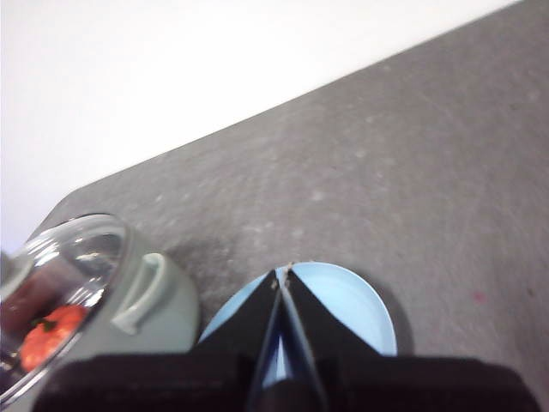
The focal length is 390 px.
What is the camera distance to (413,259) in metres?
0.370

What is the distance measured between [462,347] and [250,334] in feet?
0.866

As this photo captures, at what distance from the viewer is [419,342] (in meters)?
0.311

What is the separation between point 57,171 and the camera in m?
1.010

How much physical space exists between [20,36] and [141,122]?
0.277 meters

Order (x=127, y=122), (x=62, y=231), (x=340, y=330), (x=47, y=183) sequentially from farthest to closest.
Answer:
(x=47, y=183), (x=127, y=122), (x=62, y=231), (x=340, y=330)

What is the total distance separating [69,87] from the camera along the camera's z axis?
0.840m

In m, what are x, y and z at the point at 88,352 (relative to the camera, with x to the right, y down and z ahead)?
(-0.151, 0.116, 0.304)

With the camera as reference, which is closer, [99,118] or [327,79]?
[327,79]

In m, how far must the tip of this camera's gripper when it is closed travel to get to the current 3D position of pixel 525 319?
0.242

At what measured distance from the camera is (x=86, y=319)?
30.7cm

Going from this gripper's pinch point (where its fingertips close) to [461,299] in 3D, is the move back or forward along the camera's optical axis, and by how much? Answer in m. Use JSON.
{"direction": "forward", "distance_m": 0.186}

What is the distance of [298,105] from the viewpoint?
0.754 m

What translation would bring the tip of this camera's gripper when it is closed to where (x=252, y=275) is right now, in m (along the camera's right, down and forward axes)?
(-0.034, 0.058, 0.328)

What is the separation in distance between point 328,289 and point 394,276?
2.50 inches

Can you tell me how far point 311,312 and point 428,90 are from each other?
0.548 m

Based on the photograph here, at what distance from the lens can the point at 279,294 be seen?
108 millimetres

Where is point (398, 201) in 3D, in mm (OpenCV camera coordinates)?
(131, -4, 434)

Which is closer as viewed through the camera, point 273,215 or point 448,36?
point 273,215

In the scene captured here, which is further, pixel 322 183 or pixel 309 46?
pixel 309 46

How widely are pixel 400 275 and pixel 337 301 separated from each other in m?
0.064

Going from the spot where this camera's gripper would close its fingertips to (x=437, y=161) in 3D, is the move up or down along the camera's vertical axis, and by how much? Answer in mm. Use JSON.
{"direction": "up", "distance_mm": 76}

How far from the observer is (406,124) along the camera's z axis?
0.532m

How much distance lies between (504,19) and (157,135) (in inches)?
28.19

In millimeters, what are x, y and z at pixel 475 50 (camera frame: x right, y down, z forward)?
(292, -233, 584)

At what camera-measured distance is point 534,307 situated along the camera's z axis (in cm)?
28.8

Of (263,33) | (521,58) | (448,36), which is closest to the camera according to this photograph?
(521,58)
